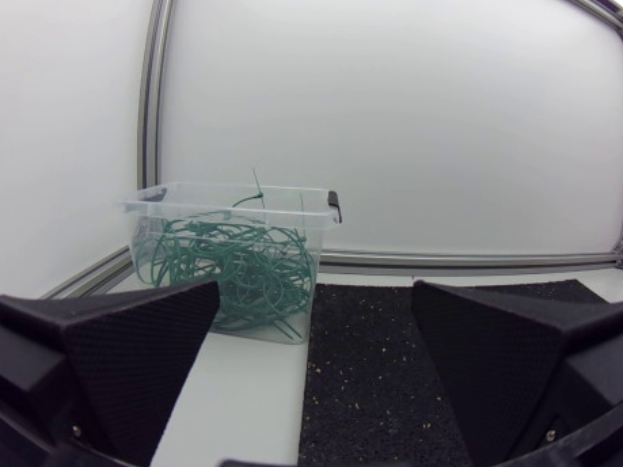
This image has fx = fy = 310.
**How far from the point at 497,129 is the point at 474,421 in inches?**
about 26.6 inches

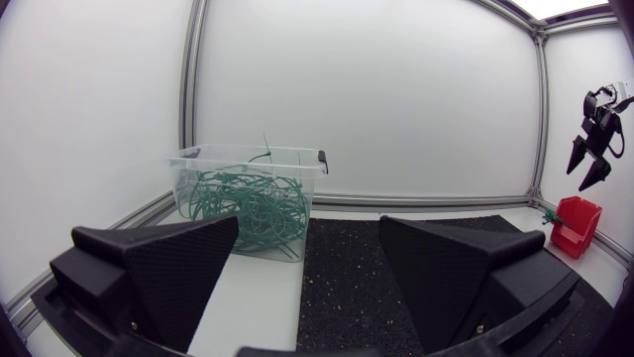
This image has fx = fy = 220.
**How far from the point at 295,269 is the point at 232,61 in inches?**
about 22.1 inches

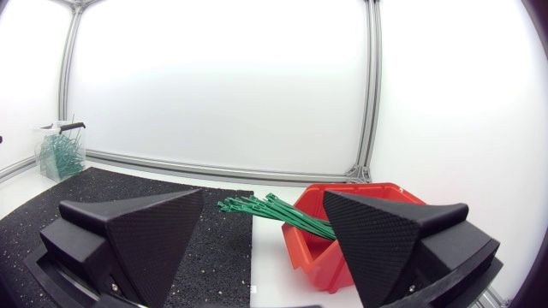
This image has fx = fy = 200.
**How far from the point at 371,180 is the point at 224,143 in inches?**
about 19.9 inches

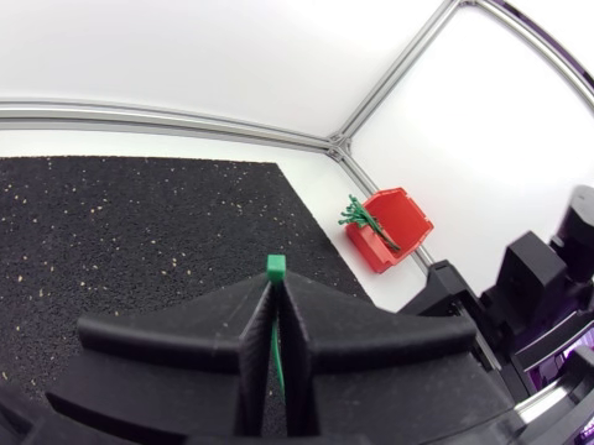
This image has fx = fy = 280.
**How far from the point at 165,200 is the point at 69,162 in inches?**
about 6.1 inches

